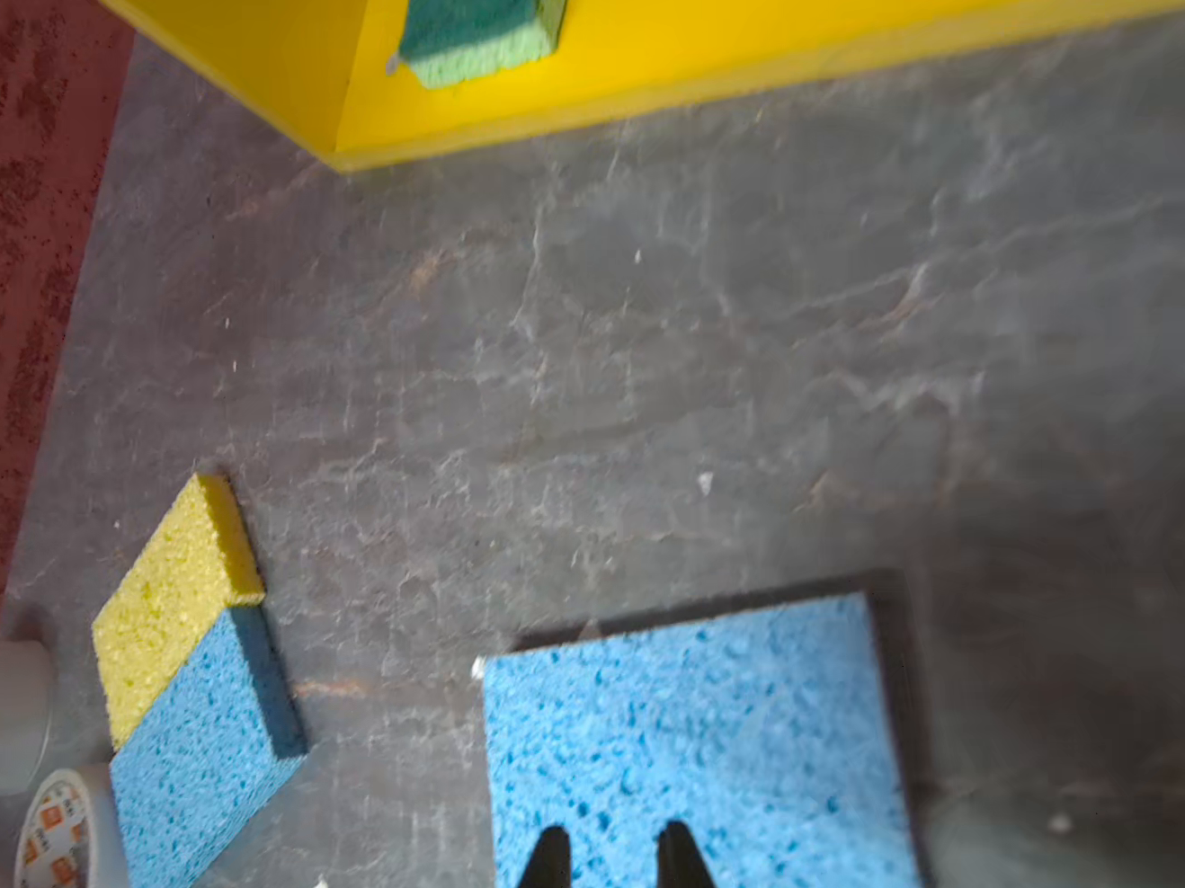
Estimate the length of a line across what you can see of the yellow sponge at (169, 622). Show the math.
Actual size ≈ 12.7 cm
Opposite edges: (108, 714), (240, 517)
Size in the image = √((240 - 108)² + (714 - 517)²) = 237 px
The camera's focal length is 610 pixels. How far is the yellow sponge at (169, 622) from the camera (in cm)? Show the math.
Distance from the camera = focal length · actual size / size in the image = 610 · 12.7 / 237 = 32.7 cm
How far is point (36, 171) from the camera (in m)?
0.488
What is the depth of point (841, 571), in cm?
16.4
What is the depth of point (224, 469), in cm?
32.7
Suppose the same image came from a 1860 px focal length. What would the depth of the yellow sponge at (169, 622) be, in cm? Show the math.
Distance from the camera = focal length · actual size / size in the image = 1860 · 12.7 / 237 = 99.7 cm
